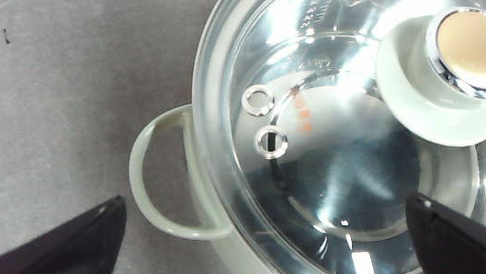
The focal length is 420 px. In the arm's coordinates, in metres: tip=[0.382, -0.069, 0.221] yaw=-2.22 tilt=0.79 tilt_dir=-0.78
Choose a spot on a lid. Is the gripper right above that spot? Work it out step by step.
Lid: pixel (313, 164)
Where the gripper would land: (247, 242)
Error right in the image ≈ 0.060 m
Error up in the image ≈ 0.075 m
Image right, in the arm's axes = (cos(yaw), sin(yaw)) = (cos(-2.22), sin(-2.22)) = (-0.605, -0.797)
Image up, in the arm's axes = (-sin(yaw), cos(yaw)) = (0.797, -0.605)
Move = error right * image right + error up * image up = 0.060 * (-0.605, -0.797) + 0.075 * (0.797, -0.605) = (0.023, -0.093) m
Goal = tip + move = (0.382, -0.069) + (0.023, -0.093) = (0.405, -0.162) m
Distance to move = sqrt(0.023^2 + (-0.093)^2) = 0.096 m
Lined up (within 0.02 m)? 0.096 >= 0.02, so no
